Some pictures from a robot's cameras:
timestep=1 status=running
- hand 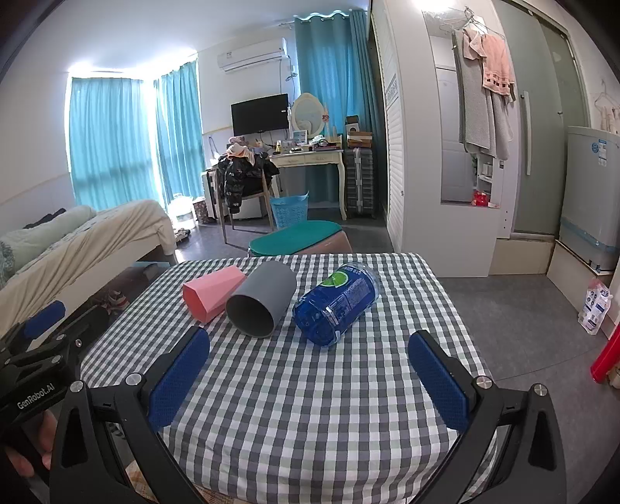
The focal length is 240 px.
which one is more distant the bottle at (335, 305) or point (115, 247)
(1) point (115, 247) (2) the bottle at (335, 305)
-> 1
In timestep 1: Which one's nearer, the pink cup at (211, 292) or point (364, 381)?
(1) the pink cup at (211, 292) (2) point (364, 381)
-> 2
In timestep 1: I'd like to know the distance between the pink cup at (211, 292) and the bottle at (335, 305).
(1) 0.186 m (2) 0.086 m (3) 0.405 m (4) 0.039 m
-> 1
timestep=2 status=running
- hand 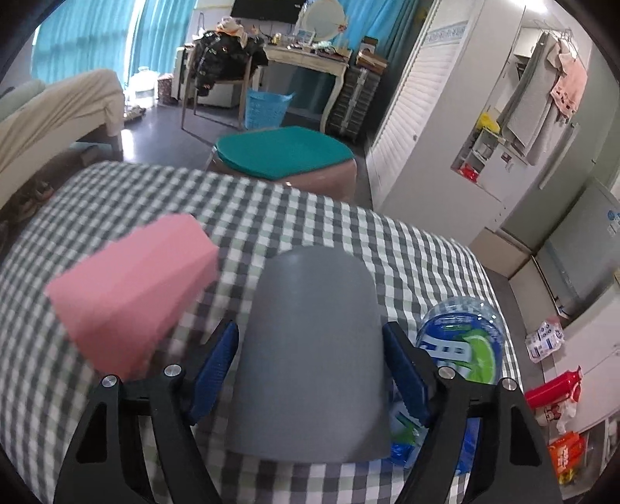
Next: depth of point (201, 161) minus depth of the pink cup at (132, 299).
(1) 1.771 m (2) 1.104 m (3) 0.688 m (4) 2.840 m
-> 2
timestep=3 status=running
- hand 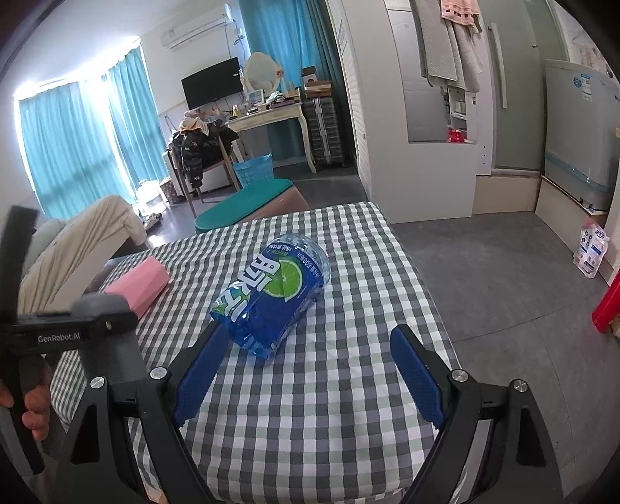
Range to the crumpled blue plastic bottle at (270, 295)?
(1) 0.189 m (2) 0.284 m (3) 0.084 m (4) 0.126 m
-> 1
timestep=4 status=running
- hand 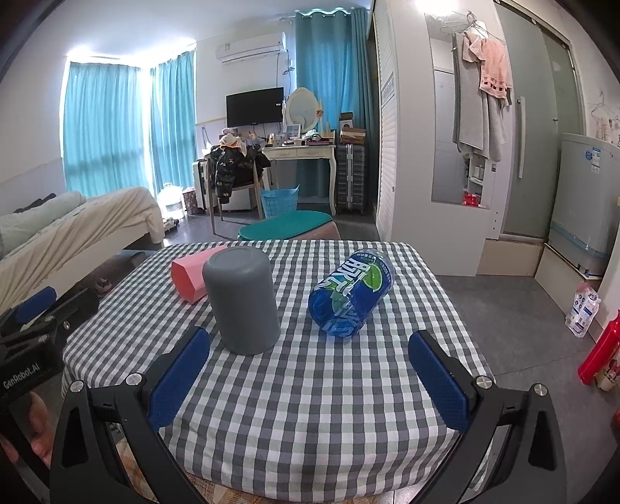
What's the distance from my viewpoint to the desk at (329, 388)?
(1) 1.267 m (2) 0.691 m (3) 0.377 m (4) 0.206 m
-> 4
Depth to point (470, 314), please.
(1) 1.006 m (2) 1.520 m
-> 1
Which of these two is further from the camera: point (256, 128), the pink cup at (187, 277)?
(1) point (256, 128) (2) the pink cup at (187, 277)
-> 1
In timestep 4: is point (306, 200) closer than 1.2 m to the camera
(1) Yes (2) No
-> 2
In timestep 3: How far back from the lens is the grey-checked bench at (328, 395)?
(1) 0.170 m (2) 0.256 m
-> 1
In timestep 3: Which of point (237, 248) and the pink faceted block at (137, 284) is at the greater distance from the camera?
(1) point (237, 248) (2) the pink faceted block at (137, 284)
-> 1
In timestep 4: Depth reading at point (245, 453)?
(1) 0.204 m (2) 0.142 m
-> 2
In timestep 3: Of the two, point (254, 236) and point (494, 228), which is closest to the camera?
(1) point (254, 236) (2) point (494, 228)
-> 1
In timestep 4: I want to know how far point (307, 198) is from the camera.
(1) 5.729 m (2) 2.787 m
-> 2
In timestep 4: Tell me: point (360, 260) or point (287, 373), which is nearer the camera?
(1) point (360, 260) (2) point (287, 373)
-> 2
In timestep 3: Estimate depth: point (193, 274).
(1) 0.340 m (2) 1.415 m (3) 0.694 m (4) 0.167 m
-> 1
